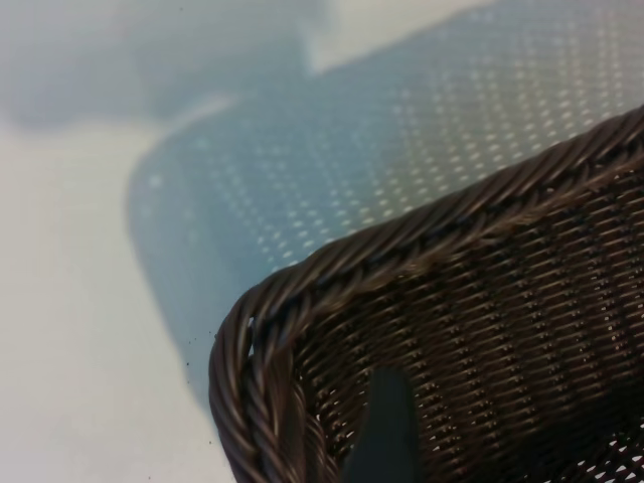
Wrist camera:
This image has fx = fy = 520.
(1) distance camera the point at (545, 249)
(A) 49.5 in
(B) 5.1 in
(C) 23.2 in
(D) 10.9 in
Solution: D
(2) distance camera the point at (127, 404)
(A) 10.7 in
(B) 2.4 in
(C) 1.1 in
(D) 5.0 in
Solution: A
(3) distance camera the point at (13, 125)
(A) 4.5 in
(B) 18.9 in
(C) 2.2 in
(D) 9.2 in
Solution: D
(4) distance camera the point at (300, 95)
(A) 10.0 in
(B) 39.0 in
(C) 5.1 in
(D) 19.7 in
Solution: A
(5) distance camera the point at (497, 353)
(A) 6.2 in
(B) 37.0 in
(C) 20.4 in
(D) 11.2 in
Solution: D
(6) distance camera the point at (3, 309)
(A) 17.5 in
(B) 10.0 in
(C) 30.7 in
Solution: B
